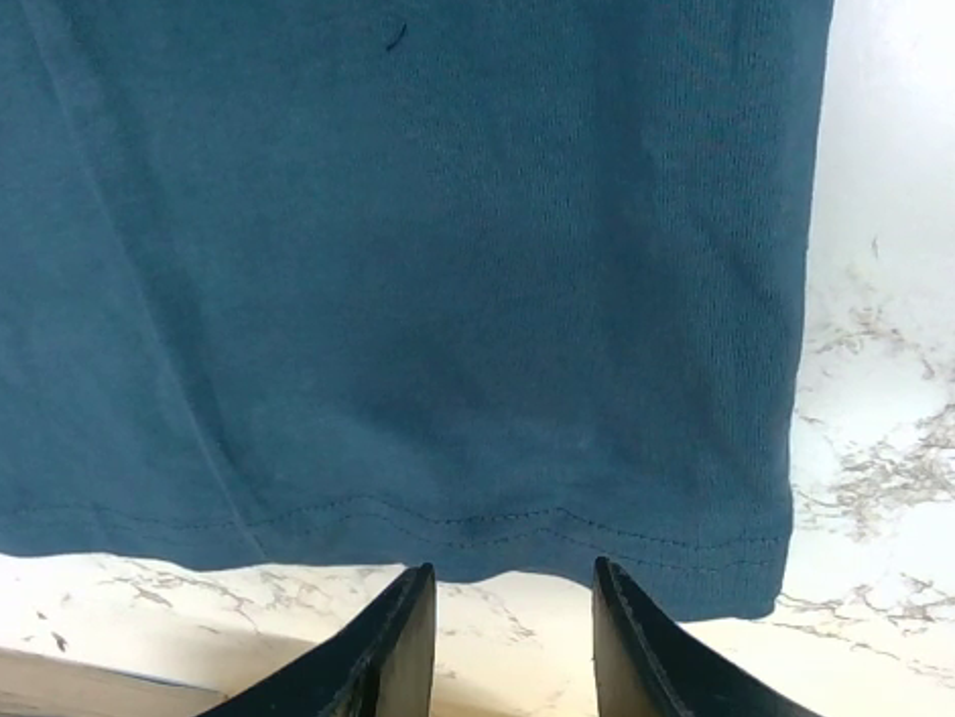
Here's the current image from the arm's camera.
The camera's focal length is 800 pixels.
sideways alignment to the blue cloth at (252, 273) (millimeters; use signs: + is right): -52
